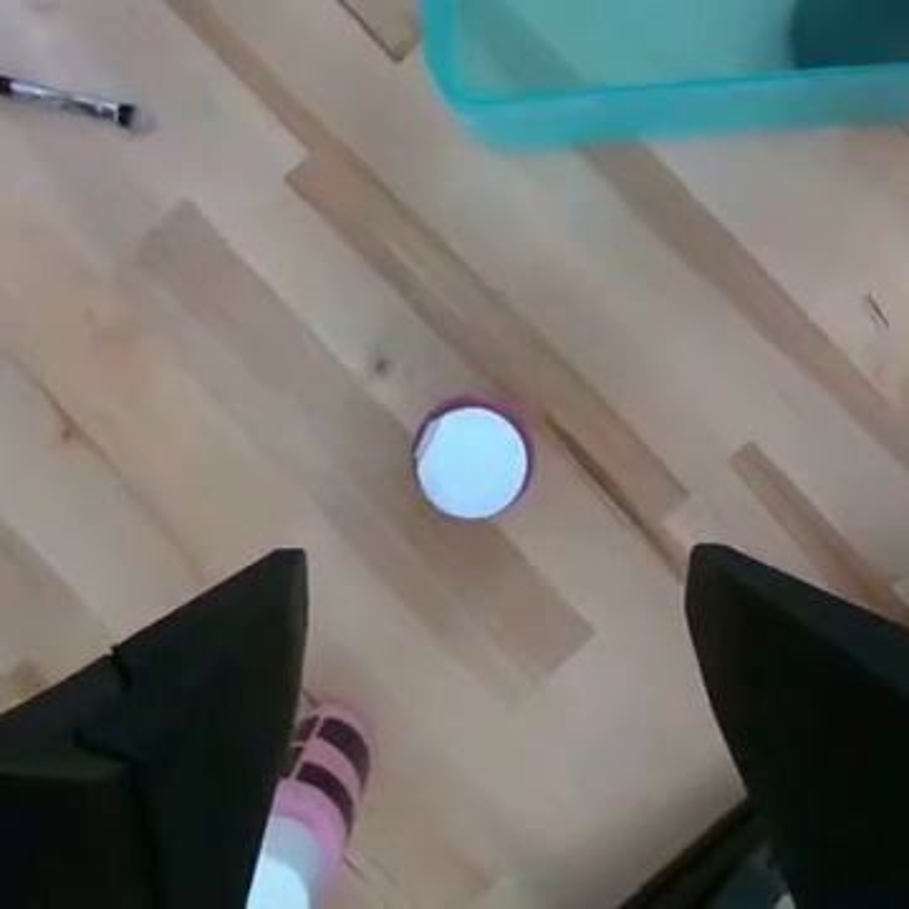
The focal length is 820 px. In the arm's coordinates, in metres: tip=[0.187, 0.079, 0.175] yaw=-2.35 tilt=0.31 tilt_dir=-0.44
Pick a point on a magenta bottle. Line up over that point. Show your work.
Magenta bottle: at (470, 460)
Where the gripper would land: (523, 504)
Offset right in the picture ≈ -0.013 m
Offset up in the picture ≈ 0.011 m
Picture right, in the arm's axes = (cos(yaw), sin(yaw)) = (cos(-2.35), sin(-2.35)) = (-0.703, -0.711)
Picture up, in the arm's axes = (-sin(yaw), cos(yaw)) = (0.711, -0.703)
Move = offset right × picture right + offset up × picture up = -0.013 × (-0.703, -0.711) + 0.011 × (0.711, -0.703) = (0.017, 0.002) m
Goal = tip + move = (0.187, 0.079) + (0.017, 0.002) = (0.204, 0.081) m
Length of the move = √(0.017² + 0.002²) = 0.017 m
Lined up before moving (within 0.02 m)? 0.017 < 0.02, so yes
